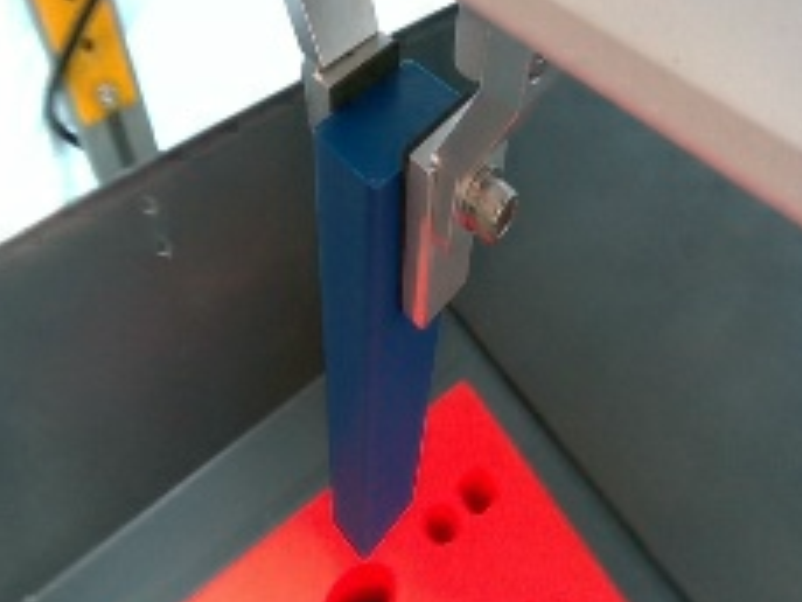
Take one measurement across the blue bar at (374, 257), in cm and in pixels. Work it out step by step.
Physical span ≈ 15.2 cm
Opposite edges: (350, 539), (390, 75)
Span in pixels = √((390 - 350)² + (539 - 75)²) = 466 px
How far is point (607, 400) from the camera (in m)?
0.34
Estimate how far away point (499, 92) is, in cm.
10.3
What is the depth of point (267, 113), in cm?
30.1
